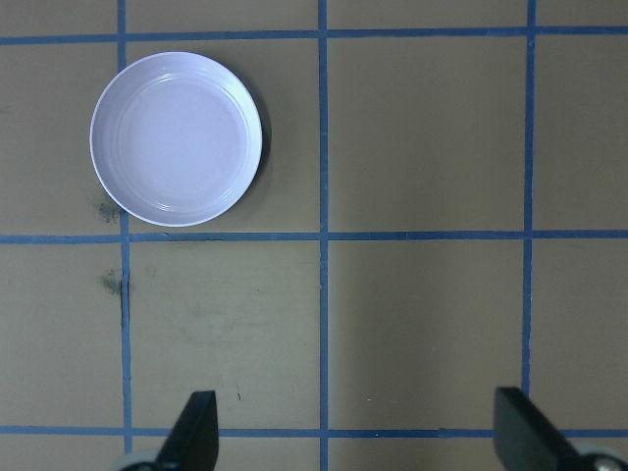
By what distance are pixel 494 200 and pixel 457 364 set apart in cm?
19.9

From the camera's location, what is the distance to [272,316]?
54.4 cm

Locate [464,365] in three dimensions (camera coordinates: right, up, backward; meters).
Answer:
(0.172, -0.158, -0.539)

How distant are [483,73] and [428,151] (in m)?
0.111

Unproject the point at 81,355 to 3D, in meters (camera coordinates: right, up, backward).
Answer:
(-0.290, -0.150, -0.552)

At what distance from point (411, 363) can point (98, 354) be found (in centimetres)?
37.9

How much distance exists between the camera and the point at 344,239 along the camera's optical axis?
1.769 ft

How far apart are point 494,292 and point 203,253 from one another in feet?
1.143

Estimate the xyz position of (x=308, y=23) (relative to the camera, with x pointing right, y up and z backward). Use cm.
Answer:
(-1.3, 24.7, -53.4)

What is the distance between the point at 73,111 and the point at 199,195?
0.185 metres

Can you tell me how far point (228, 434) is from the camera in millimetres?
549

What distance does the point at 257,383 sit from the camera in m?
0.547

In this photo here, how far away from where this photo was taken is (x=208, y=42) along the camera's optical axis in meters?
0.537

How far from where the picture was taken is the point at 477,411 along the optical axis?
54.0cm

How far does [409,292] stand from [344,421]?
6.82 inches

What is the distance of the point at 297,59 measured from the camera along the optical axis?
535 mm

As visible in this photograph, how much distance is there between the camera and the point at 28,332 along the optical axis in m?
0.553

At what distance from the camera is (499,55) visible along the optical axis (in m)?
0.529
